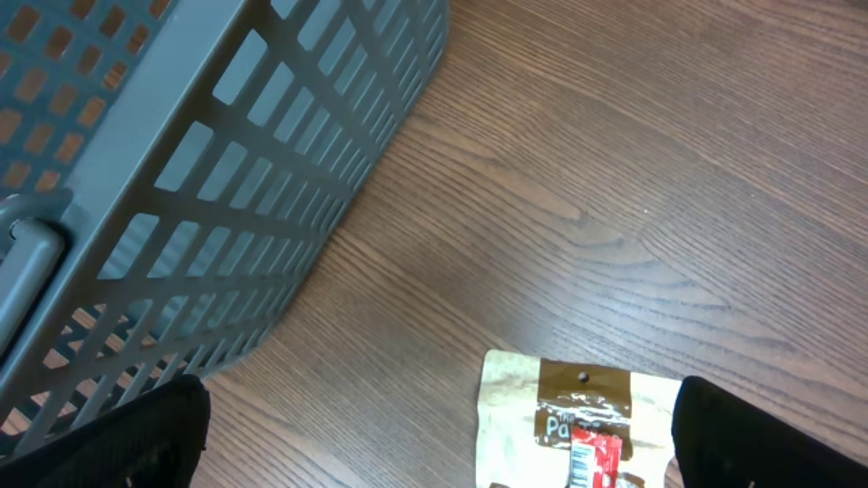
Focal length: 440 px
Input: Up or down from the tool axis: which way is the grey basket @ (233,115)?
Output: It's up in the gripper's frame.
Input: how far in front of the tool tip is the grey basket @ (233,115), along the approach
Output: Estimated 93 millimeters.
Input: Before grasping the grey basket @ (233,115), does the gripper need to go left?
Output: Yes.
